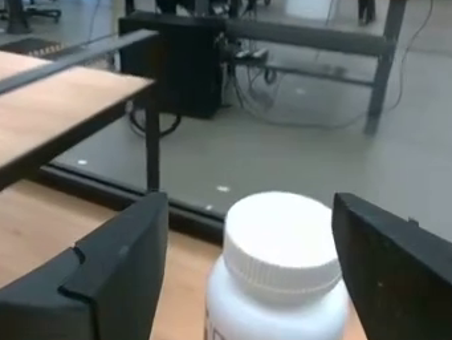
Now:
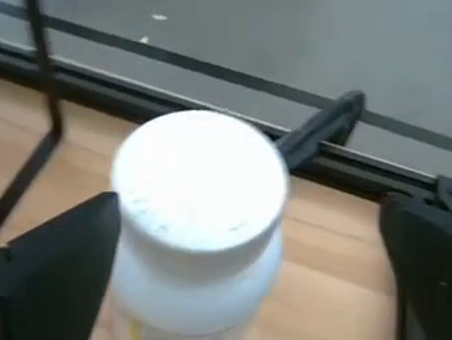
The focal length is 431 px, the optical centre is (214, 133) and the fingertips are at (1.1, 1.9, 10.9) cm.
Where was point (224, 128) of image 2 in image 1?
[297, 203]
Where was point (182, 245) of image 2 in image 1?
[270, 262]
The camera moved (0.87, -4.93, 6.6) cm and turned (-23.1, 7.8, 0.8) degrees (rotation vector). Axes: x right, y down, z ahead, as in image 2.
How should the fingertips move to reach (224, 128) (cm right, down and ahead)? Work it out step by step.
Match in image 1: (297, 203)
Lens distortion: small
With the camera's turn undone = (297, 203) rotated by (23.1, -7.8, -0.8) degrees = (237, 26)
Shift in y = 26 - 128 = -102 px
Pixels from centre = 26 - 133 = -107 px
Depth = (focal length * move down - pixels from centre * move ahead) / shift = (431 * (-4.93) - (-107) * 6.6) / (-102) = (-2124.83 - (-706.2)) / (-102) = -1418.63 / (-102) = 13.9 cm
Right of the camera = (x - centre x) * depth / focal length = (224 - 214) * 13.9 / 431 = 0.3 cm
Down from the camera = (y - centre y) * depth / focal length = (128 - 133) * 13.9 / 431 = -0.2 cm
Offset = (right, down, depth) - fingertips = (0.3, -0.2, 13.9) - (1.1, 1.9, 10.9) = (-0.8, -2.1, 3.0) cm
Between the fingers? no
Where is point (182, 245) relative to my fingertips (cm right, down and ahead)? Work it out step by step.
Match in image 1: (270, 262)
Lens distortion: small
With the camera's turn undone = (270, 262) rotated by (23.1, -7.8, -0.8) degrees = (210, 83)
Shift in y = 83 - 245 = -162 px
Pixels from centre = 83 - 133 = -50 px
Depth = (focal length * move down - pixels from centre * move ahead) / shift = (431 * (-4.93) - (-50) * 6.6) / (-162) = (-2124.83 - (-330)) / (-162) = -1794.83 / (-162) = 11.1 cm
Right of the camera = (x - centre x) * depth / focal length = (182 - 214) * 11.1 / 431 = -0.8 cm
Down from the camera = (y - centre y) * depth / focal length = (245 - 133) * 11.1 / 431 = 2.9 cm
Offset = (right, down, depth) - fingertips = (-0.8, 2.9, 11.1) - (1.1, 1.9, 10.9) = (-1.9, 1.0, 0.2) cm
Between the fingers? yes
